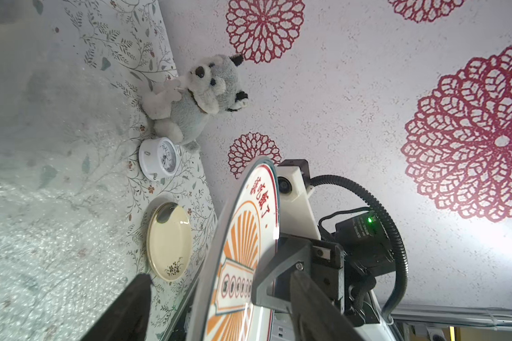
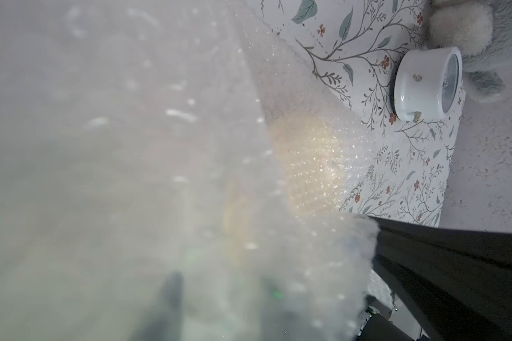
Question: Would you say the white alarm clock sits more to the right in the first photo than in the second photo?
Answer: no

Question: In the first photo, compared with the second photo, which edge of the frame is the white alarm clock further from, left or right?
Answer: right

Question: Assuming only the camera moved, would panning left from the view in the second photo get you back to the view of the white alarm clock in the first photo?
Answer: no

